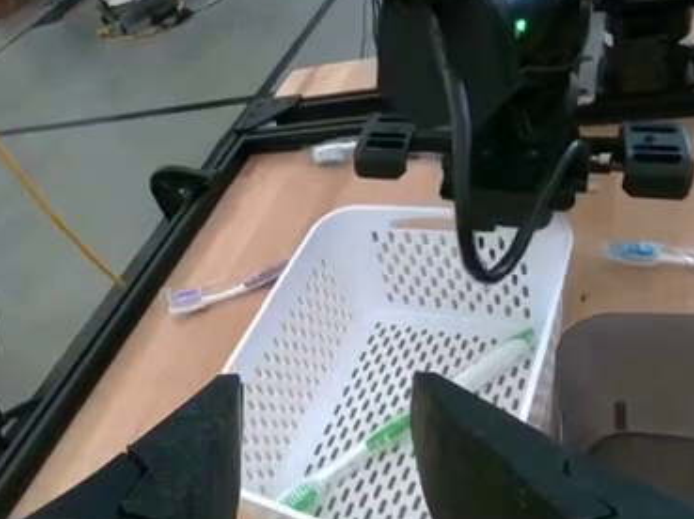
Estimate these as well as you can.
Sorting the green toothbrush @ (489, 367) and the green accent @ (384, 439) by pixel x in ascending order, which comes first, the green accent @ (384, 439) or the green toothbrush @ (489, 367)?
The green accent.
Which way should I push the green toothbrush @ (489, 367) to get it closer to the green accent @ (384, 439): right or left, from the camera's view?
Left.
